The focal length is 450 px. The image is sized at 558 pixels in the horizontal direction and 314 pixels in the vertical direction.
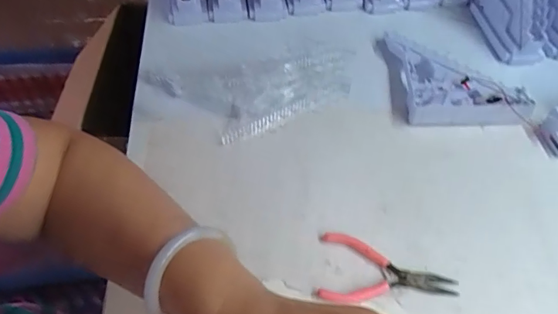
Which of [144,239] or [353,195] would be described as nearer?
[144,239]

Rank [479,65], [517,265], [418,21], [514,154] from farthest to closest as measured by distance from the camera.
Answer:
[418,21], [479,65], [514,154], [517,265]

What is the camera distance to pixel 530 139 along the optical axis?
1.608 ft

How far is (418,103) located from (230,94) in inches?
8.33

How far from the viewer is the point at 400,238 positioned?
0.41 metres

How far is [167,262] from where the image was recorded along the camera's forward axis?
0.895 feet

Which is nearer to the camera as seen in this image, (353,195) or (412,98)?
(353,195)

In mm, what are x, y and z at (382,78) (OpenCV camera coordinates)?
(129, -97, 555)

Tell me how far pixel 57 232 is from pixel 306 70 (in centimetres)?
32.1

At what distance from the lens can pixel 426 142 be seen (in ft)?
1.59

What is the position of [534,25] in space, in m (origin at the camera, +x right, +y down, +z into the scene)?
(0.311, -0.160, 0.543)

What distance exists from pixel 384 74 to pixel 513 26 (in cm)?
18.3

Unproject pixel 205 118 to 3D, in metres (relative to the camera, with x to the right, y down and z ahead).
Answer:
(-0.083, -0.043, 0.502)

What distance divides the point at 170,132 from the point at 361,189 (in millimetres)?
216

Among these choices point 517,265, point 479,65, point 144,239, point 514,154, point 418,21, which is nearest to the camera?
point 144,239

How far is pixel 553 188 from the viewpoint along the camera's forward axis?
45.5 cm

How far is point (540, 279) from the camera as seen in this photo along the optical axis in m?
0.40

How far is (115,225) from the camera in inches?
11.76

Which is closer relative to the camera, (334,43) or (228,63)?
(228,63)

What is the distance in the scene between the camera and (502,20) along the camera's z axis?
0.59 metres

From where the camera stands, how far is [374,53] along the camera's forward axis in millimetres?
575

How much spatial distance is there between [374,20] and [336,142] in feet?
0.79

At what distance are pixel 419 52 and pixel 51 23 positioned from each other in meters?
1.54
